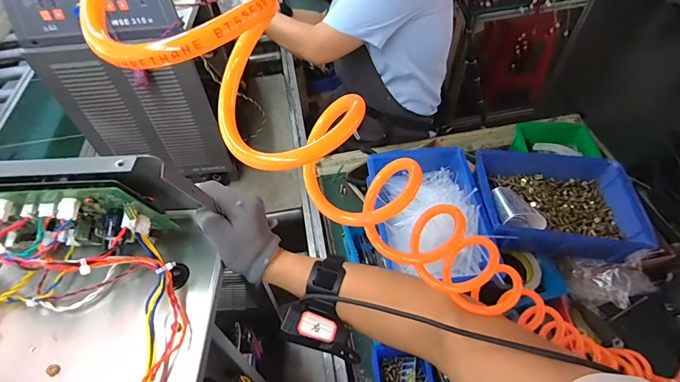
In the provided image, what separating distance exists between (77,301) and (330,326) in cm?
24.7

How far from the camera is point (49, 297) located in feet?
1.15

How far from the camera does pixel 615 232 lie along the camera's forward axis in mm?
729

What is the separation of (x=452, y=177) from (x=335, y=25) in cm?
43.3

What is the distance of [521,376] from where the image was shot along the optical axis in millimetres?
292

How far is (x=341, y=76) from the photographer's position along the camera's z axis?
1.00 meters

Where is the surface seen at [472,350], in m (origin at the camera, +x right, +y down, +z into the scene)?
(0.113, 0.137, 0.318)

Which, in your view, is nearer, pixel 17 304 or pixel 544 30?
pixel 17 304

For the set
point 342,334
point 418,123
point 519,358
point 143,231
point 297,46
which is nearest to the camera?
point 519,358

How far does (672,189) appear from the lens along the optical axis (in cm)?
85.6

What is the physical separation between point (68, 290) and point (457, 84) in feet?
6.15

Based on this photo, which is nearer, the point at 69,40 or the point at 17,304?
the point at 17,304

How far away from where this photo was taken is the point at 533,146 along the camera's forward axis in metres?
1.01

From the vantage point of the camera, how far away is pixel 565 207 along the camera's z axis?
30.53 inches

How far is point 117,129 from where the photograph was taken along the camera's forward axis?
0.82 meters

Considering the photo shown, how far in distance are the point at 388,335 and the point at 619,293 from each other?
55.9cm

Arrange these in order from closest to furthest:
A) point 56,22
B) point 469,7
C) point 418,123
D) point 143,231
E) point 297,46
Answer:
1. point 143,231
2. point 56,22
3. point 297,46
4. point 418,123
5. point 469,7

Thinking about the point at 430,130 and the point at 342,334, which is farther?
the point at 430,130

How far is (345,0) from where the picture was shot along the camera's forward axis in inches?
31.62

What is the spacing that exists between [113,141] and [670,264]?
119.6 cm

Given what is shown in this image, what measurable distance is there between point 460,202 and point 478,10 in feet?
4.43

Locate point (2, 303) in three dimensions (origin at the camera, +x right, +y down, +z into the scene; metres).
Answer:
(-0.336, 0.112, 0.357)

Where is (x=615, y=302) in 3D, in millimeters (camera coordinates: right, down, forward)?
(509, 207, 697)
